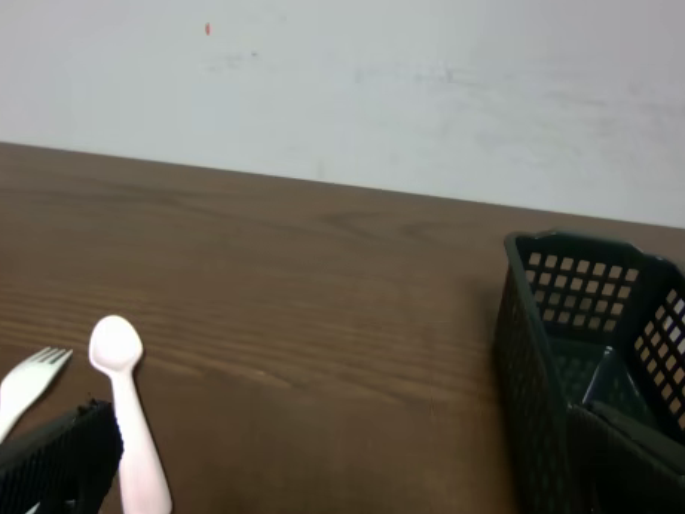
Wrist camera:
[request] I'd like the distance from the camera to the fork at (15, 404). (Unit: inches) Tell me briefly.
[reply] The distance between the lens and the fork at (15, 404) is 11.1 in.
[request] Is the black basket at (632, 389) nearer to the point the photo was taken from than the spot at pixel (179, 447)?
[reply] nope
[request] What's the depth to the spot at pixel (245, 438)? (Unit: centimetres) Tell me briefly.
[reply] Relative to the camera, the spot at pixel (245, 438) sits at a depth of 28.3 cm.
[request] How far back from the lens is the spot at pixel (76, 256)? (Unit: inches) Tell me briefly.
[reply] In camera coordinates, the spot at pixel (76, 256) has a depth of 16.5 in.
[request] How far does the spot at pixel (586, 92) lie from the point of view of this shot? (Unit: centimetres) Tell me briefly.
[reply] Relative to the camera, the spot at pixel (586, 92) sits at a depth of 55.0 cm.
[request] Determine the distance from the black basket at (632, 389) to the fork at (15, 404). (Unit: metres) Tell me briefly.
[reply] The estimated distance from the fork at (15, 404) to the black basket at (632, 389) is 0.411 m.
